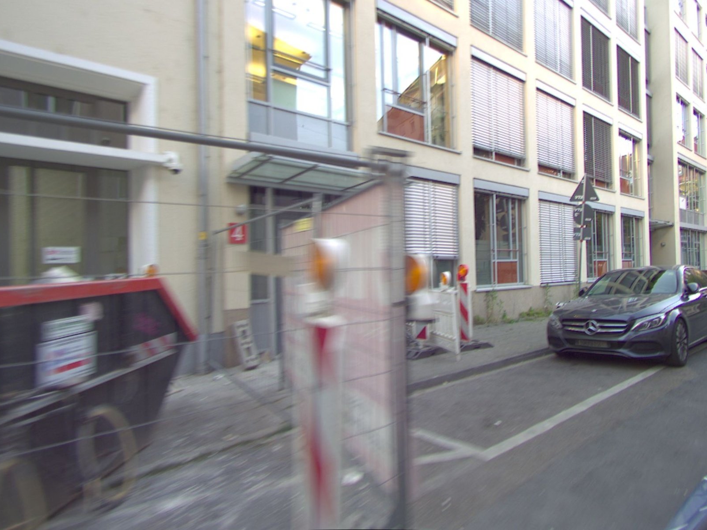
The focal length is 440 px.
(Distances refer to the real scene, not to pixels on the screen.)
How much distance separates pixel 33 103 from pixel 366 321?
7224 millimetres

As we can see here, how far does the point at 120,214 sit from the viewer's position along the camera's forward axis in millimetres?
6226

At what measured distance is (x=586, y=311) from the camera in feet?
20.8

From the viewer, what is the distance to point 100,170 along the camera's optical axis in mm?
6096

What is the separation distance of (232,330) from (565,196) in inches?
441

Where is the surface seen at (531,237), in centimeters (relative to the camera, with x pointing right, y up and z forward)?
(504, 75, 1226)

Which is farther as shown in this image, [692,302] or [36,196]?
[692,302]

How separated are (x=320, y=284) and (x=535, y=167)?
7850mm

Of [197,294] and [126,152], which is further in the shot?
[197,294]

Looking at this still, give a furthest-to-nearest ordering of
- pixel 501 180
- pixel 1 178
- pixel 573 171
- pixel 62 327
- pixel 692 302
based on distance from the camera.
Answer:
pixel 573 171, pixel 501 180, pixel 692 302, pixel 1 178, pixel 62 327

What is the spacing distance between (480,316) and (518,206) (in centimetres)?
355

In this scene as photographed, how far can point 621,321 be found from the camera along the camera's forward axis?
21.4 feet

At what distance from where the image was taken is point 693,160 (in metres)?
22.8

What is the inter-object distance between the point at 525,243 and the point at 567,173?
12.7 feet

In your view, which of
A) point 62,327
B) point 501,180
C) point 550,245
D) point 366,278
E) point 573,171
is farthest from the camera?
point 573,171

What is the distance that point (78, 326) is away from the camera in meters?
3.11

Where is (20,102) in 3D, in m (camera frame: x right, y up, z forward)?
(-1.04, 0.49, 1.39)

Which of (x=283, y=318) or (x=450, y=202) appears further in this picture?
(x=450, y=202)

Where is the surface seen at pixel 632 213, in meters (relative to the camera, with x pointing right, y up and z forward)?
(11.21, 1.97, 17.30)

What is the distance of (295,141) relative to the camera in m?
1.84

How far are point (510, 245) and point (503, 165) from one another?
81.3 inches

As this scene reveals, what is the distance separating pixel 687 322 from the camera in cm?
600

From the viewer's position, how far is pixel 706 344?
23.8 ft
